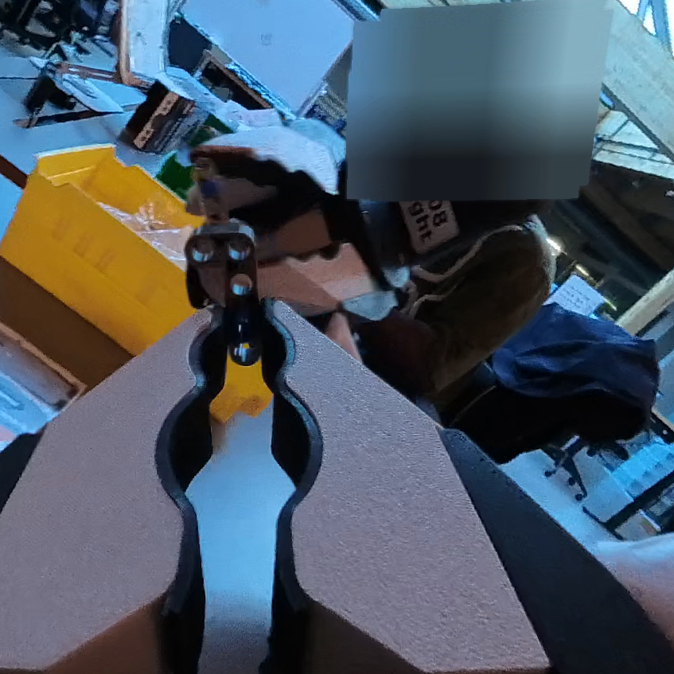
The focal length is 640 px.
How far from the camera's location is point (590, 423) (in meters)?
1.336

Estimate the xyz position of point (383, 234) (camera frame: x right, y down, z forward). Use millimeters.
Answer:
(21, -52, 339)

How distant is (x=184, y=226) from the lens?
72.2cm

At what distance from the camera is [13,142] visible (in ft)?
2.679

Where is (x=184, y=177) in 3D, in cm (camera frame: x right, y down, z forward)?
(-24.6, -25.1, 99.7)

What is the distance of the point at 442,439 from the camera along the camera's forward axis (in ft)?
0.317

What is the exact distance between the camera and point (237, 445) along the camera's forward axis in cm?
60.0

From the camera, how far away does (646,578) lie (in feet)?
1.575

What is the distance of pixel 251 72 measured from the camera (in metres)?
3.848

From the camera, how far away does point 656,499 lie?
5.246m

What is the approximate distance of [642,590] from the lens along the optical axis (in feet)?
1.564

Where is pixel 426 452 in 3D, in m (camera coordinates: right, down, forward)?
(0.012, 0.017, 0.094)
